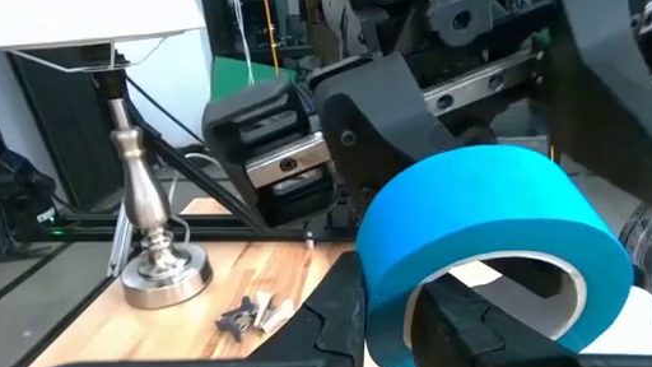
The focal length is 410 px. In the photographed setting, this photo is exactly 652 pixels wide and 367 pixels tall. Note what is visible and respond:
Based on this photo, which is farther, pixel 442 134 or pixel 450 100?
pixel 450 100

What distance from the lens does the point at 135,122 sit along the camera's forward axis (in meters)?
0.60

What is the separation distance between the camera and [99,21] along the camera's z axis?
513 millimetres

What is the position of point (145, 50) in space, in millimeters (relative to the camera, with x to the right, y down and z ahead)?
(-255, -189, 607)

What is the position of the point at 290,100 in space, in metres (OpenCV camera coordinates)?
(-0.011, -0.028, 0.139)

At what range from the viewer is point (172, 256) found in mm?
637

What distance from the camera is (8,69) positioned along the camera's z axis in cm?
259.9

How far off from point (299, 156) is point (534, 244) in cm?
9.1

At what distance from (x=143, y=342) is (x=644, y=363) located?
605 mm

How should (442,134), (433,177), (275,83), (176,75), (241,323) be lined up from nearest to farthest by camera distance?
(433,177) < (442,134) < (275,83) < (241,323) < (176,75)

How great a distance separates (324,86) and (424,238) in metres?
0.07

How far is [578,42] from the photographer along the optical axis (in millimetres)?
118

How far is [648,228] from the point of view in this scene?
1.36 m

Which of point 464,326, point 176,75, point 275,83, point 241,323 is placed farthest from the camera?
point 176,75

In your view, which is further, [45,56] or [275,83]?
[45,56]

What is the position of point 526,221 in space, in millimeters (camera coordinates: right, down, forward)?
(37, 7, 74)

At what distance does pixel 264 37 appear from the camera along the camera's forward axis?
160.95 inches

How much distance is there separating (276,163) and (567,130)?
0.337ft

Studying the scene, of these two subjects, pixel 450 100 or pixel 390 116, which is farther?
pixel 450 100

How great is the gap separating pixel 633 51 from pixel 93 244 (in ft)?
3.00

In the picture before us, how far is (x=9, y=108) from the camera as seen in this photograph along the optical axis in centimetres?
263.3

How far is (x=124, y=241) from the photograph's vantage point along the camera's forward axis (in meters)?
0.72

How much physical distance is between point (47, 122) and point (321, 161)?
10.294ft
